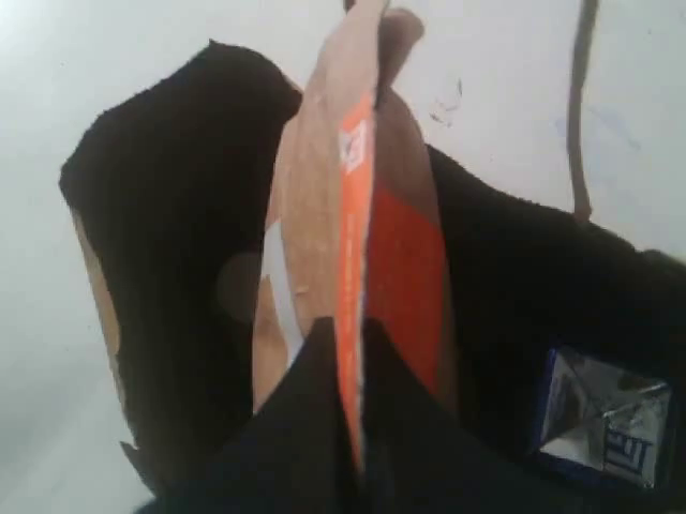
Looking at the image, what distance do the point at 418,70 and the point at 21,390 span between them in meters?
0.43

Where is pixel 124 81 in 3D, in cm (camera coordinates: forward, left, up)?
(50.7, 20.7, 14.4)

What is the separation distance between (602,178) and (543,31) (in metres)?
0.15

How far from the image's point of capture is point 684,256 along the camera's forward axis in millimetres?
407

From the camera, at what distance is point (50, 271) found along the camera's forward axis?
455 mm

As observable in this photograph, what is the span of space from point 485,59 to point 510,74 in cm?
2.7

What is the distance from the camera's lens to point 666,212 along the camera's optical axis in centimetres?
42.0

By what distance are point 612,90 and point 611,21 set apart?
70mm

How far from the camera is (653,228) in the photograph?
1.369 ft

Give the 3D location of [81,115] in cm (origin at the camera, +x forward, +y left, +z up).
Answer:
(50.1, 24.4, 11.0)

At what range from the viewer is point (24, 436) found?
41.3 cm

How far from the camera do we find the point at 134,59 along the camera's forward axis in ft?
1.69

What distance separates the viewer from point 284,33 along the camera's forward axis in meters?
0.51

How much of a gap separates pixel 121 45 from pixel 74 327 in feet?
0.90

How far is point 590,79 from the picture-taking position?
460mm

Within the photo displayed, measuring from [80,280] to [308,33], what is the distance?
11.88 inches

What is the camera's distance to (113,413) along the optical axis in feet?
1.35

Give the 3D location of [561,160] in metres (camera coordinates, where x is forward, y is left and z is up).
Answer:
(0.441, -0.182, 0.060)
